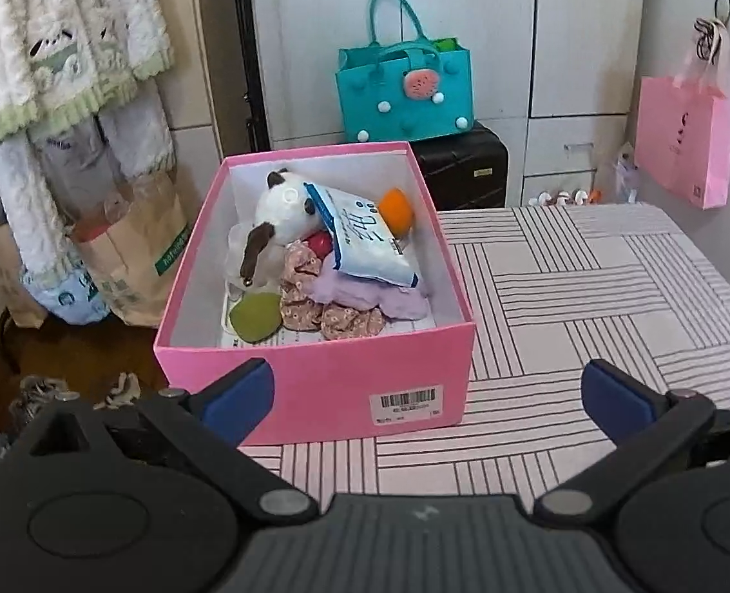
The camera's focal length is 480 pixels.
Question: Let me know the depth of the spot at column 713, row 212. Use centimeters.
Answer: Estimated at 90.6 cm.

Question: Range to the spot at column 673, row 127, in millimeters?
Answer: The spot at column 673, row 127 sits about 921 mm away.

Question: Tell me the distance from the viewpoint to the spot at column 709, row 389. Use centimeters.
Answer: The spot at column 709, row 389 sits about 34.0 cm away.

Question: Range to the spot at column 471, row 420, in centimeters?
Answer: Depth: 35.6 cm.

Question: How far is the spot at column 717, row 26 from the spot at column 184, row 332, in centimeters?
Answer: About 114.4 cm apart.

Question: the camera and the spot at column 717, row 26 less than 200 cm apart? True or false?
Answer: True.

